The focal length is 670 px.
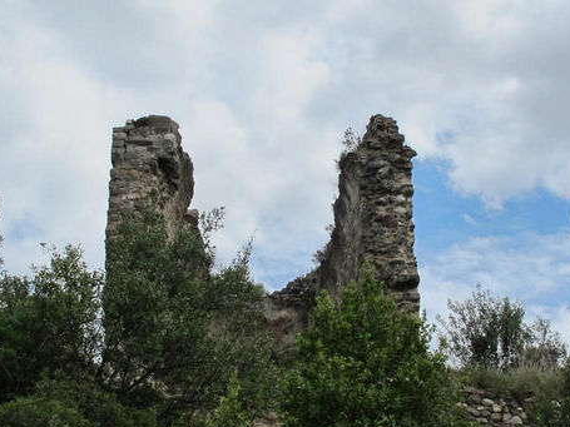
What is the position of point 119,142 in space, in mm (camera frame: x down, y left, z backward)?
(-1488, 3501, -14545)

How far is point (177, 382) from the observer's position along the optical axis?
391 inches

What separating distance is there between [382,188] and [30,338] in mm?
7605

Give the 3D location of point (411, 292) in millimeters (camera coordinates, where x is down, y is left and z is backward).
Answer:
(1548, -2479, -12873)

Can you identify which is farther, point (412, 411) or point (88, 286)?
point (88, 286)

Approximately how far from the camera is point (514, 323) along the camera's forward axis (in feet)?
54.3

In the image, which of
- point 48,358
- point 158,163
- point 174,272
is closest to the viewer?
point 48,358

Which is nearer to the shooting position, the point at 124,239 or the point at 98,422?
the point at 98,422

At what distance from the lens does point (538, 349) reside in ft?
49.5

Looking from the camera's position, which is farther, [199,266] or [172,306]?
[199,266]

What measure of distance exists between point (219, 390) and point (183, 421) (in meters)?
0.90

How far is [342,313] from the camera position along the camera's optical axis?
890 centimetres

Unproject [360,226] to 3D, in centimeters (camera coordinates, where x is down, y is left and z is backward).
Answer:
(28, -163, -1444)

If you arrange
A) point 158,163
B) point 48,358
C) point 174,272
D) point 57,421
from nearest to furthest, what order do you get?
point 57,421 < point 48,358 < point 174,272 < point 158,163

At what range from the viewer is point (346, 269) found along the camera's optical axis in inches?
614

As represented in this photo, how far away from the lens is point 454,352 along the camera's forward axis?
16.3 metres

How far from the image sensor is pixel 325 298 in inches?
361

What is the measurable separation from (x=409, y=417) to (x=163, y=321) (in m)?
3.92

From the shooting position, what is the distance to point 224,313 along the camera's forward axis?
1221 centimetres

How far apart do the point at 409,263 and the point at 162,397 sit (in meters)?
5.63

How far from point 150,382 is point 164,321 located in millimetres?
1055

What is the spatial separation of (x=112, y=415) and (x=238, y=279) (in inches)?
171

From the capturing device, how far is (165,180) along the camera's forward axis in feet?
48.6
